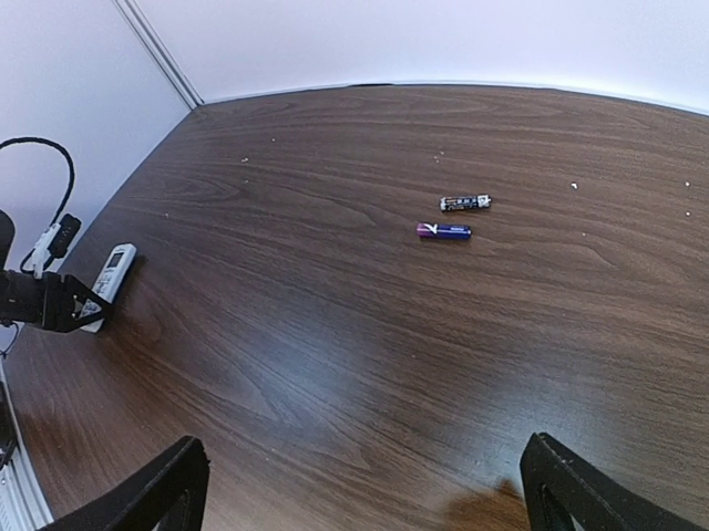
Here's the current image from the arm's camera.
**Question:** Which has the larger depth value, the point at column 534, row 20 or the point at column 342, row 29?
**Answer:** the point at column 342, row 29

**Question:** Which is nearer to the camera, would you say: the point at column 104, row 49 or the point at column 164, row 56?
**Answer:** the point at column 104, row 49

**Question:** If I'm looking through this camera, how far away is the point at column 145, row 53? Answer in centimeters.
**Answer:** 66.6 centimeters

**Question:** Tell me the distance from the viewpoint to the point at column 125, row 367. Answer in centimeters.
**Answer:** 34.5 centimeters

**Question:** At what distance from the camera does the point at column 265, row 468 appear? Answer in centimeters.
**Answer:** 23.6 centimeters

